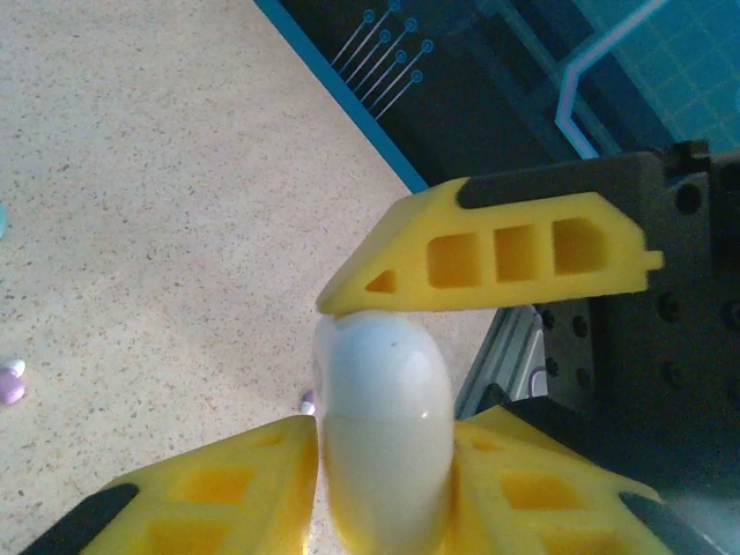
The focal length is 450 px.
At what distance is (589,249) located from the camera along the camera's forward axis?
8.6 cm

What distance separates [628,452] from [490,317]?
56.2cm

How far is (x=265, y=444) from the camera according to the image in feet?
0.26

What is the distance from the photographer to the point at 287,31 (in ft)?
2.20

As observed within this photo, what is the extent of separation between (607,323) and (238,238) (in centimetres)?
37.1

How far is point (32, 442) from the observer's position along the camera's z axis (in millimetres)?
272

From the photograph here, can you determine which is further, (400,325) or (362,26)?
(362,26)

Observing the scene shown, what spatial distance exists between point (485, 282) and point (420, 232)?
16 millimetres

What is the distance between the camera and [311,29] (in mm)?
695

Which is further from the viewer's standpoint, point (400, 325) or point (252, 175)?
point (252, 175)

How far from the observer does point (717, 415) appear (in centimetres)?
9.2

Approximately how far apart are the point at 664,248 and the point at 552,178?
2.5 cm

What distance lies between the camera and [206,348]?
1.206 feet

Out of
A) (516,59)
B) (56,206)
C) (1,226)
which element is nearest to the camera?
(1,226)

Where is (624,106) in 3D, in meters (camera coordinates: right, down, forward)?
(0.317, -0.211, 0.553)

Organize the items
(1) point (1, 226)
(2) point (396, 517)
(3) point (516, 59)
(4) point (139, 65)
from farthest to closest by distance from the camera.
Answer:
1. (3) point (516, 59)
2. (4) point (139, 65)
3. (1) point (1, 226)
4. (2) point (396, 517)

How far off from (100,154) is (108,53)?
129mm

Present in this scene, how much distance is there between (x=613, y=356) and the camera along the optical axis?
0.12 meters

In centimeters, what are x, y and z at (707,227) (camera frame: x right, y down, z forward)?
(6.4, -0.9, 8.5)

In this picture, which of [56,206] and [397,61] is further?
[397,61]

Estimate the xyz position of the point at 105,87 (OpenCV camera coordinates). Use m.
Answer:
(-0.248, -0.178, 0.419)

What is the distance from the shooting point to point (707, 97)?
51.3 cm

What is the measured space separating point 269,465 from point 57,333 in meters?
0.31
